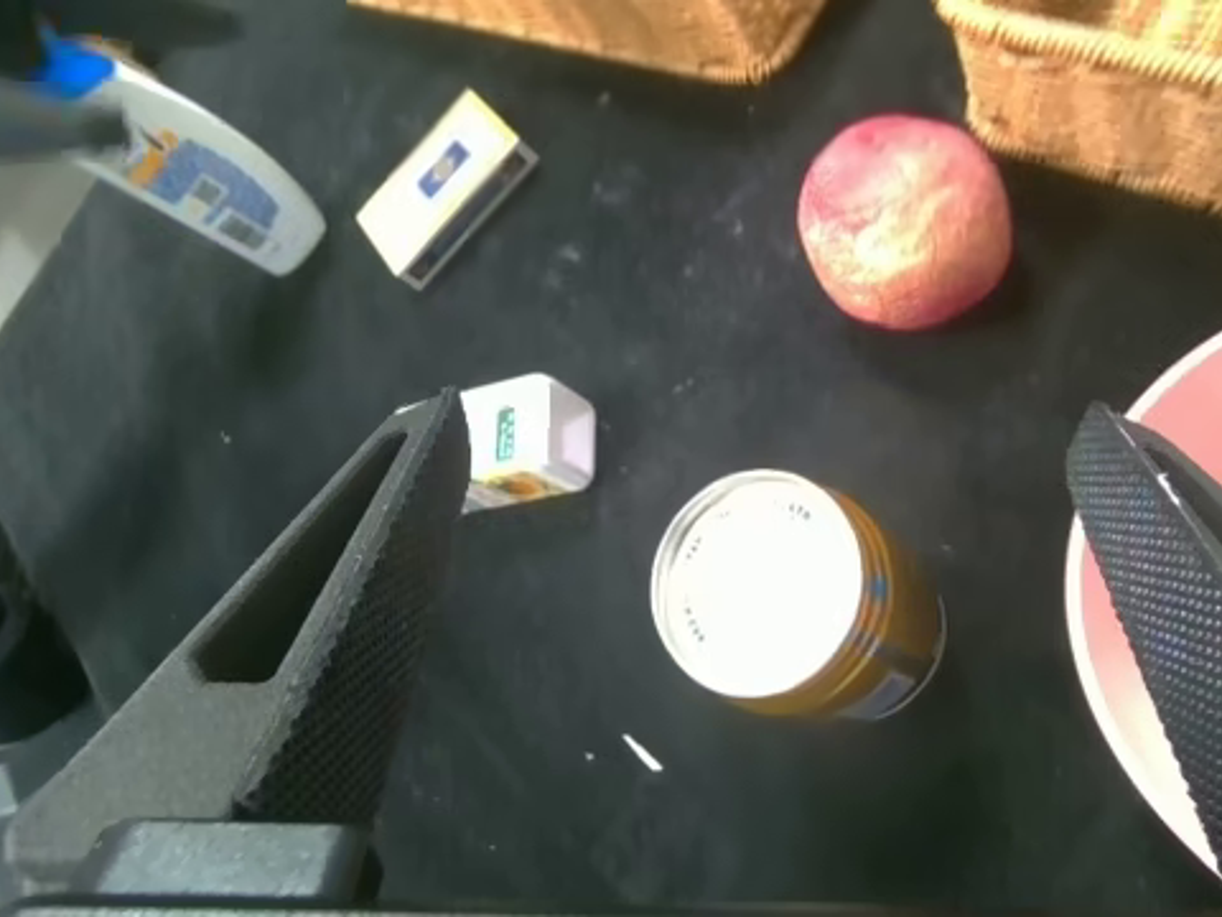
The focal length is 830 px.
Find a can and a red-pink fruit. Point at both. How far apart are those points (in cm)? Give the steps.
Can: at (795, 607), depth ≈ 20.8 cm
Red-pink fruit: at (902, 202), depth ≈ 26.1 cm
Offset in the image plane ≈ 12.5 cm
Depth offset = 26.1 - 20.8 = 5.3 cm
Distance = √(offset in the image plane² + depth offset²) = √(12.5² + 5.3²) = 13.6 cm
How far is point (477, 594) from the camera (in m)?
0.37
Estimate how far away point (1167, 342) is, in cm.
27.1
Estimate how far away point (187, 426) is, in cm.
50.5
